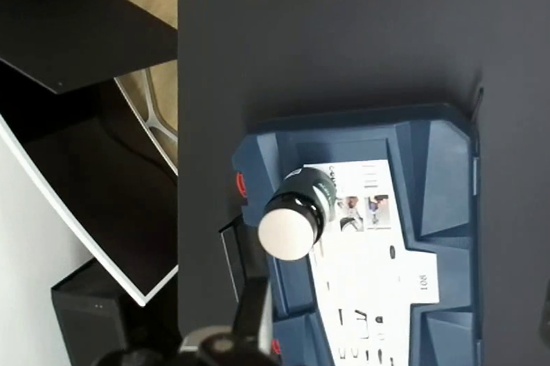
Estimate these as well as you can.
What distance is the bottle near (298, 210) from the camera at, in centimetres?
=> It's roughly 47.3 centimetres from the lens.
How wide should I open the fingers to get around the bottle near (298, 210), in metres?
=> Looks like 0.060 metres.
